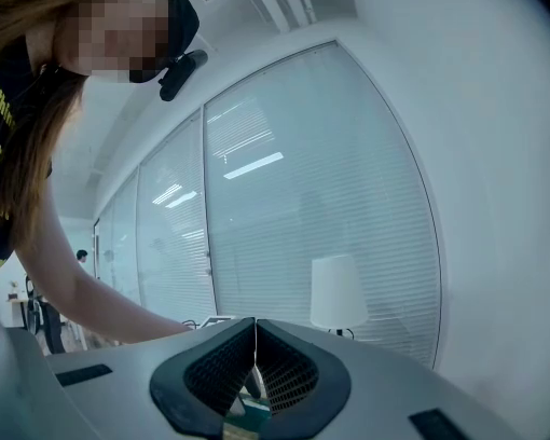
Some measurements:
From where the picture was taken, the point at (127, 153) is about 70.1 in away.
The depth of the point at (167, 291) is 39.5 in.
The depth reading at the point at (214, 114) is 42.0 in.
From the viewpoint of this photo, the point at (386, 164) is 24.2 in away.
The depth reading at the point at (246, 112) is 37.1 in.
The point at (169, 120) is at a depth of 52.9 in.
